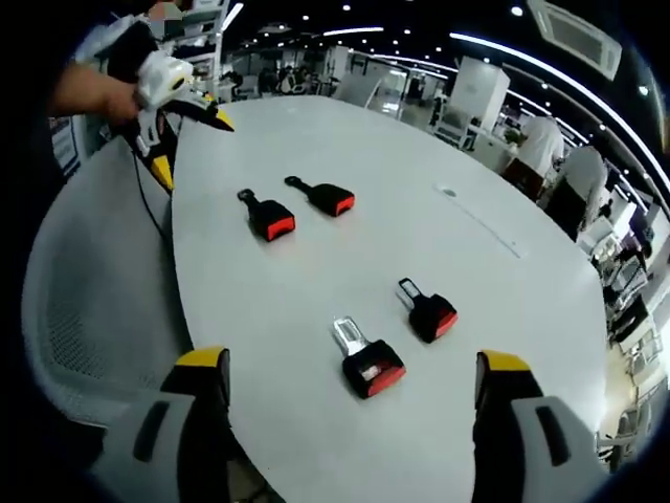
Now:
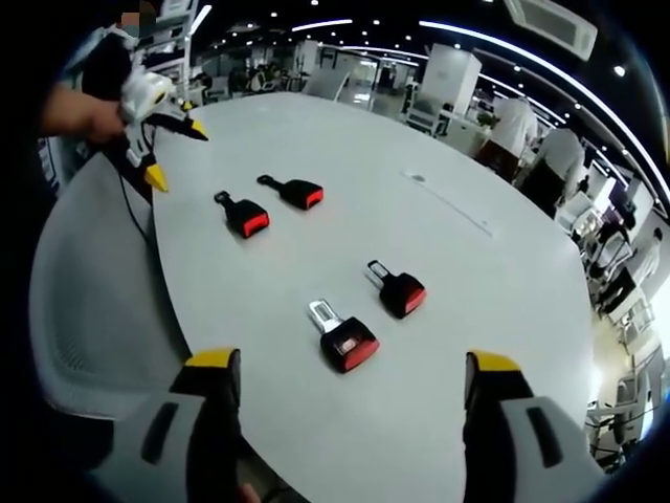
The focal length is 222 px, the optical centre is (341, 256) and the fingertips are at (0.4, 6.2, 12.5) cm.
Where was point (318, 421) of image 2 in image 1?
[335, 448]
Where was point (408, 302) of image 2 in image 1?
[439, 326]
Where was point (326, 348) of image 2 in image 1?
[348, 371]
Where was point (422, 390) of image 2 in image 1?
[445, 419]
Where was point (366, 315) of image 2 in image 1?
[394, 339]
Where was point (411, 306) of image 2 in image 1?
[442, 331]
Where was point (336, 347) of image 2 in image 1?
[361, 372]
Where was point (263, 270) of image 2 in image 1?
[285, 279]
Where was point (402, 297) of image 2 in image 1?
[433, 320]
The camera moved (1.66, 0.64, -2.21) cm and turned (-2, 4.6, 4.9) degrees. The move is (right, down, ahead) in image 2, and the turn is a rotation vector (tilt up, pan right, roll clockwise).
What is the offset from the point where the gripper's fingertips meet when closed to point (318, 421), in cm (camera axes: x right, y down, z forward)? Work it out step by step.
Match in image 1: (335, 448)
Lens distortion: too large to triangulate
Depth by eye ≈ 16.9 cm
Right of the camera ≈ -2.2 cm
Down from the camera ≈ 15.9 cm
Offset = (right, down, depth) - fingertips = (-2.2, 15.9, 16.9) - (0.4, 6.2, 12.5) = (-2.6, 9.7, 4.4) cm
Would the fingertips close on that exact spot? no
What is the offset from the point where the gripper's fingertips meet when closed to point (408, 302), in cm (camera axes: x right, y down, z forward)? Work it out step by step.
Match in image 1: (439, 326)
Lens distortion: too large to triangulate
Depth by eye ≈ 24.9 cm
Right of the camera ≈ 7.9 cm
Down from the camera ≈ 5.4 cm
Offset = (right, down, depth) - fingertips = (7.9, 5.4, 24.9) - (0.4, 6.2, 12.5) = (7.5, -0.8, 12.4) cm
Would the fingertips close on that exact spot? no
